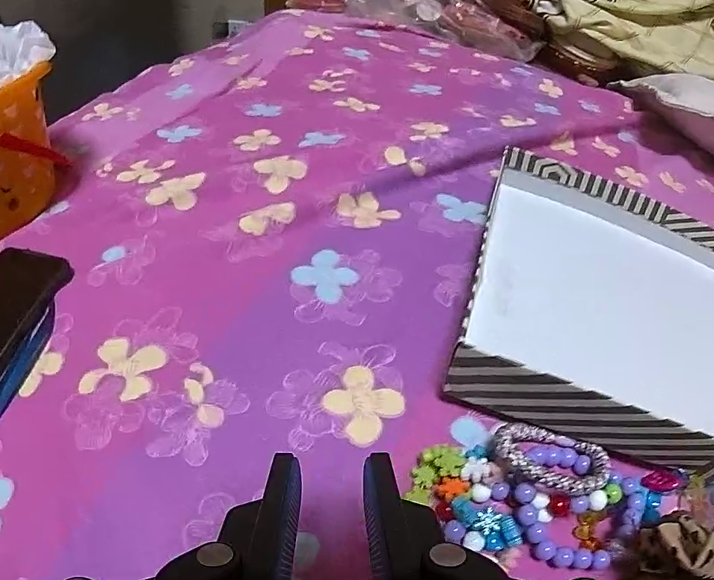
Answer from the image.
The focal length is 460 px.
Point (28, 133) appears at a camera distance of 10.8 in.
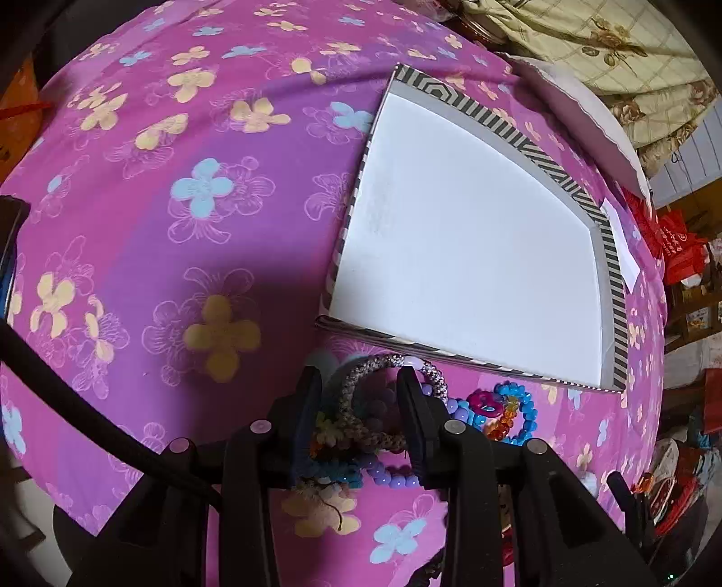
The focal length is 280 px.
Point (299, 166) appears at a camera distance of 6.2 in.
